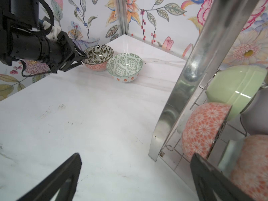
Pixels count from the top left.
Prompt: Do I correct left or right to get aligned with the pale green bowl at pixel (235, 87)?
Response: right

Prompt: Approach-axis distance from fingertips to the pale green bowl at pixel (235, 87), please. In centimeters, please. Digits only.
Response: 12.0

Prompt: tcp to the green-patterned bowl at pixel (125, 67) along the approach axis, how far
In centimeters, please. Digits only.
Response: 35.6

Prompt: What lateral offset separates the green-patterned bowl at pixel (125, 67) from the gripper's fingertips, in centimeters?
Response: left: 3.1

